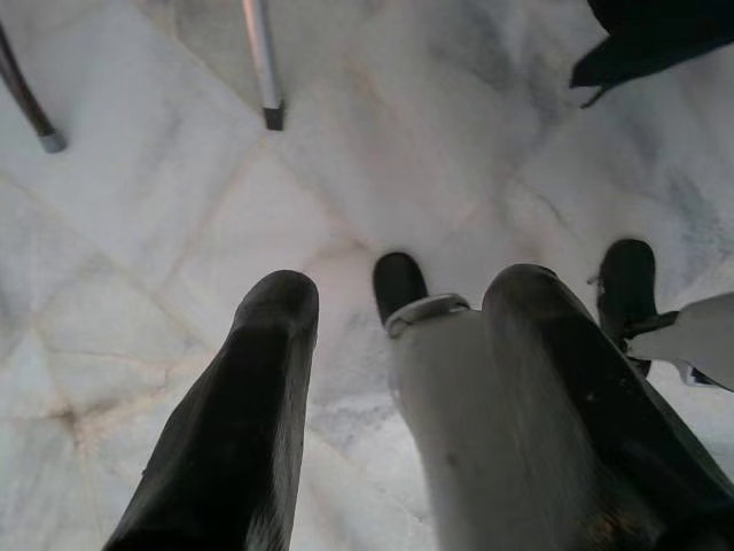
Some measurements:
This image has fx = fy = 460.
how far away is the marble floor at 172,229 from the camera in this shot That's 61.1cm.
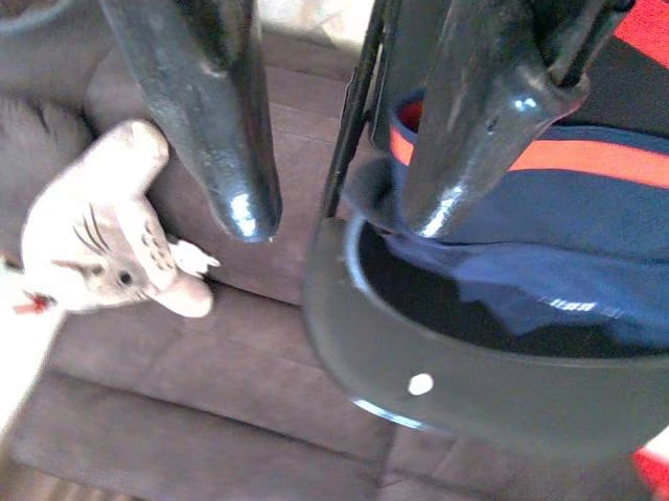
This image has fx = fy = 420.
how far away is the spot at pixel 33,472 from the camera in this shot That's 96.7cm.
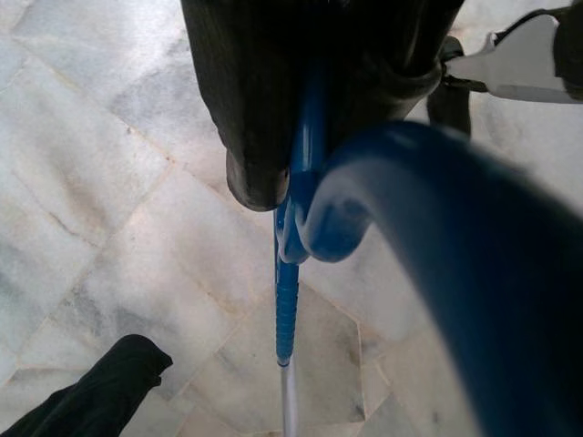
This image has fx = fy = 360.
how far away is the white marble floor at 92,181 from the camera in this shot That's 60.1cm.
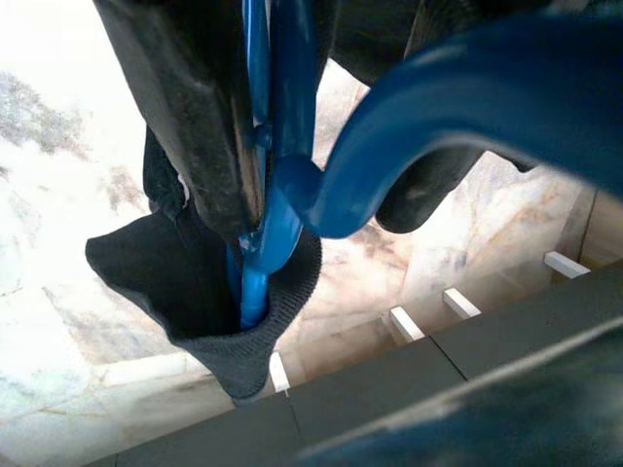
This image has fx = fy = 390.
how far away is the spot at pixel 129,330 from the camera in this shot That's 93.4cm.
